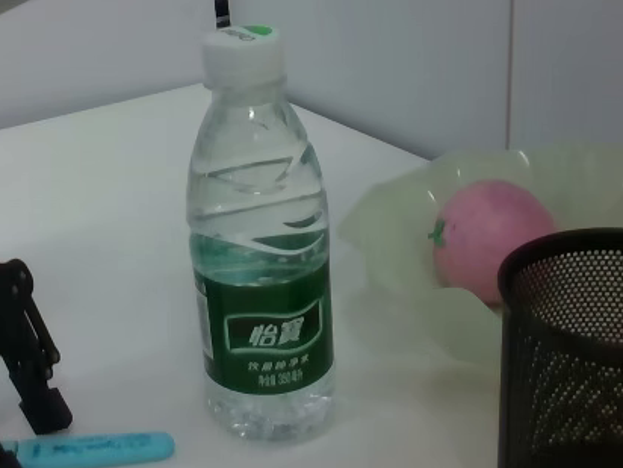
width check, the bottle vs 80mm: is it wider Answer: no
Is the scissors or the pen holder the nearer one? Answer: the pen holder
